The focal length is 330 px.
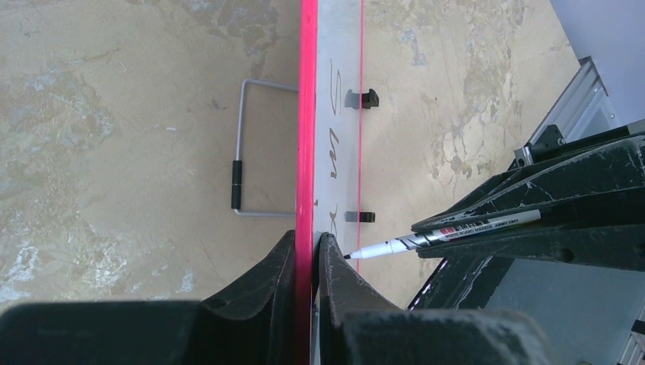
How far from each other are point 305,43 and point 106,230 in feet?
0.97

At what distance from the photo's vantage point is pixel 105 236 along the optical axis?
30.9cm

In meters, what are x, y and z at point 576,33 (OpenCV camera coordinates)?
(0.500, -0.305, 0.651)

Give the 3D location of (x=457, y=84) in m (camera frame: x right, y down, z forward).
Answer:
(0.206, -0.159, 0.515)

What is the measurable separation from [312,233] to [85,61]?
12.64 inches

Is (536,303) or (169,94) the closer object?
(169,94)

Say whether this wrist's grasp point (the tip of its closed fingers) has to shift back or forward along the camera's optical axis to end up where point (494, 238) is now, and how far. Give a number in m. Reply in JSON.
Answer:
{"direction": "forward", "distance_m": 0.038}

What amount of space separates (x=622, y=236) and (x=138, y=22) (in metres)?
0.41

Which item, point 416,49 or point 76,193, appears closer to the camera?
point 76,193

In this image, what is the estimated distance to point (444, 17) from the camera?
0.51 meters

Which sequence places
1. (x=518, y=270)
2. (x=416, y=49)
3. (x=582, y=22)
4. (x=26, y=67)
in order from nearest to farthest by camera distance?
(x=26, y=67) → (x=416, y=49) → (x=518, y=270) → (x=582, y=22)

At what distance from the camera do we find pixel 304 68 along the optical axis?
11.9 cm

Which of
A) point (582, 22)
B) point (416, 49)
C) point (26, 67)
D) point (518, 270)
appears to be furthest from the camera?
point (582, 22)

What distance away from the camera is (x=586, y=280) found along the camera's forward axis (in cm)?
64.6

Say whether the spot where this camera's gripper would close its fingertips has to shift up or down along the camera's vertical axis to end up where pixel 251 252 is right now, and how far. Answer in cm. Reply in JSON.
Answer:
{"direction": "down", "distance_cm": 5.1}

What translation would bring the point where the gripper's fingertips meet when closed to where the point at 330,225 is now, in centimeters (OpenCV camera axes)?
(0.9, -0.4, 1.4)

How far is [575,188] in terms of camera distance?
15.9cm

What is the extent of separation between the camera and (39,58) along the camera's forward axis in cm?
29.1

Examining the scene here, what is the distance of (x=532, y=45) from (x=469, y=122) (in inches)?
9.16

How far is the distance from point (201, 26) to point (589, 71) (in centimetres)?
75.7

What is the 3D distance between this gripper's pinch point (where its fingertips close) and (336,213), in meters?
0.04

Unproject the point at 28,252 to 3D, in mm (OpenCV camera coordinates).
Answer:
(-264, 59, 285)

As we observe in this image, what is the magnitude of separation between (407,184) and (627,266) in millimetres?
325

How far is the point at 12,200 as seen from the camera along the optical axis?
0.28 m

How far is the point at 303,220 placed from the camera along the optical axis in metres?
0.12

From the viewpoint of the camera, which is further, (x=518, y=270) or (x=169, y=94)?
(x=518, y=270)

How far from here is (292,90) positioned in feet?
1.29
